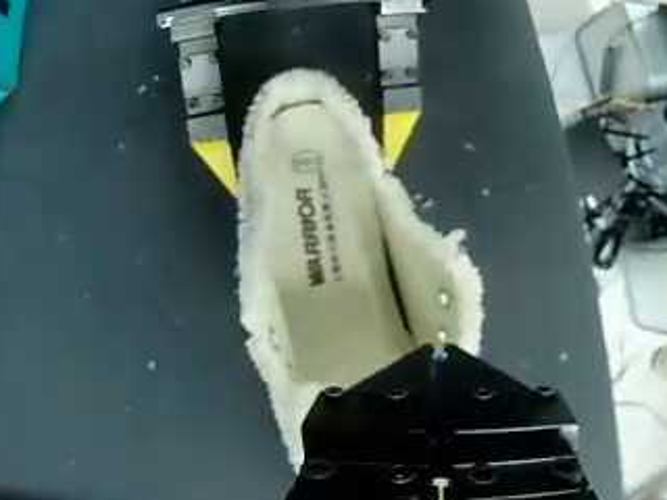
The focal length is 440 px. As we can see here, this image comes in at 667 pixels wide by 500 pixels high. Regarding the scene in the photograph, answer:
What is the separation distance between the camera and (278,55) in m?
0.25

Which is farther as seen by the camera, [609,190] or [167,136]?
[609,190]

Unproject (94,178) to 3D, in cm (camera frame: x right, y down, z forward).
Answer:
(-15.4, -3.9, 24.7)

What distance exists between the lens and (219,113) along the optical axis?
0.677 feet

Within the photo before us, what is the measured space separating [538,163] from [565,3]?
112.1cm

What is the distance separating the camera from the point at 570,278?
0.27m

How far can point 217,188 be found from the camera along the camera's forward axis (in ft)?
0.83

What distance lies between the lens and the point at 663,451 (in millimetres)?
1066

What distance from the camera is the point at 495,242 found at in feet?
0.86

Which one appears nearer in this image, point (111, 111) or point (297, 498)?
point (297, 498)

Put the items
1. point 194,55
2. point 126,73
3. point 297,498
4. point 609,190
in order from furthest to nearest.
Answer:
point 609,190
point 126,73
point 194,55
point 297,498

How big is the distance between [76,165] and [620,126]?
100.8cm

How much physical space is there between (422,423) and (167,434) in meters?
0.23

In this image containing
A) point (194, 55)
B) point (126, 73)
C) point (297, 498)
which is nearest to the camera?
point (297, 498)

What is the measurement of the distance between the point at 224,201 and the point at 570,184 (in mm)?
226

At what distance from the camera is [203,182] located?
0.825ft

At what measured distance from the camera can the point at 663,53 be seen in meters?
0.67

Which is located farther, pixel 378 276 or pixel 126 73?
pixel 126 73

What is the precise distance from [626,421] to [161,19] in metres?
1.44

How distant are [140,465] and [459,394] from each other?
26.1 centimetres

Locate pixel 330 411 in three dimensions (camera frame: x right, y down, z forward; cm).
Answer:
(-0.2, 3.3, 8.7)

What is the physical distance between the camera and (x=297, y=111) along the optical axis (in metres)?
0.22

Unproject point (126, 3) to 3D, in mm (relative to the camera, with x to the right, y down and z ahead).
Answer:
(-153, -157, 243)
